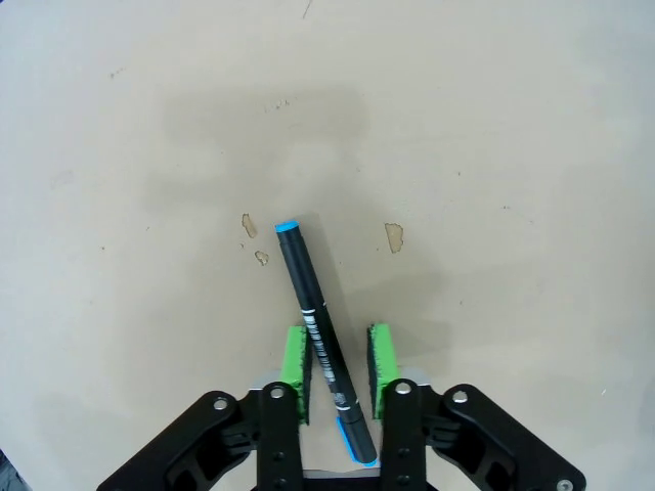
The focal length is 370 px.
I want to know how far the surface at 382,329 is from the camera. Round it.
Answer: The surface at 382,329 appears at a camera distance of 14 cm.
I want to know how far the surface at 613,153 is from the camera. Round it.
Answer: The surface at 613,153 appears at a camera distance of 13 cm.
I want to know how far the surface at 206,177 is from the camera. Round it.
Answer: The surface at 206,177 appears at a camera distance of 13 cm.
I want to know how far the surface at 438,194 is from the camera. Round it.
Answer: The surface at 438,194 appears at a camera distance of 14 cm.
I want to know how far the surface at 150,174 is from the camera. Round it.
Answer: The surface at 150,174 appears at a camera distance of 13 cm.
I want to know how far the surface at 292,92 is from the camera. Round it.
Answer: The surface at 292,92 appears at a camera distance of 13 cm.
